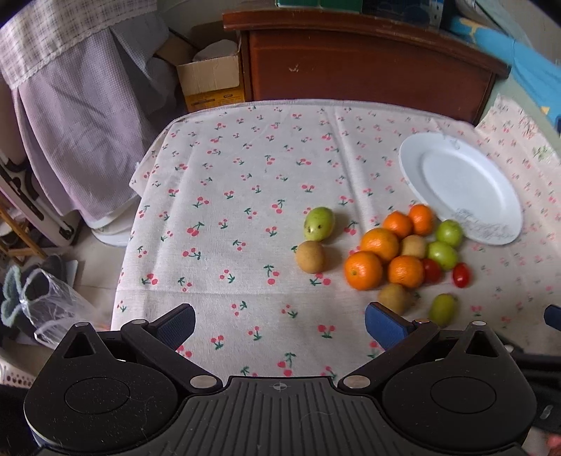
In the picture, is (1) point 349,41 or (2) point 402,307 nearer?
(2) point 402,307

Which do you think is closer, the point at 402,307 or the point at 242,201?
the point at 402,307

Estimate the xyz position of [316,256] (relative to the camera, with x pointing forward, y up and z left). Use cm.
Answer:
(21.1, -1.2, -3.0)

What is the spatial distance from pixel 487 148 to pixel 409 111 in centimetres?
16.9

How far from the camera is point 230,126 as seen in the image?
0.35 metres

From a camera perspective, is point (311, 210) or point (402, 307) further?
point (311, 210)

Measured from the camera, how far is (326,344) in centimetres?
19.0

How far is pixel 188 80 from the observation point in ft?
1.39

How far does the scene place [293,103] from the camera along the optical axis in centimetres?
37.3

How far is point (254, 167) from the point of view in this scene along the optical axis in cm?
30.1

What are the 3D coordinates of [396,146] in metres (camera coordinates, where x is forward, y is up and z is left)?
(0.328, 0.137, -0.165)

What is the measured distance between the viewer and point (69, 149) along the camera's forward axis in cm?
36.8

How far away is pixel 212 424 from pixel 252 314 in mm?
160

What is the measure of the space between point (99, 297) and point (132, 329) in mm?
621

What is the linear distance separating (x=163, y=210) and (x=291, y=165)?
0.512 feet

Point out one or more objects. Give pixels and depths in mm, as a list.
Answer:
- dark wooden headboard (368, 67): 316 mm
- yellow-green oval fruit (319, 223): 227 mm
- brown round fruit (310, 257): 211 mm
- cherry-print tablecloth (245, 210): 263 mm

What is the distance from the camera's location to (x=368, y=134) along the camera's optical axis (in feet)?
1.11

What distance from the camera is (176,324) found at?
114 millimetres
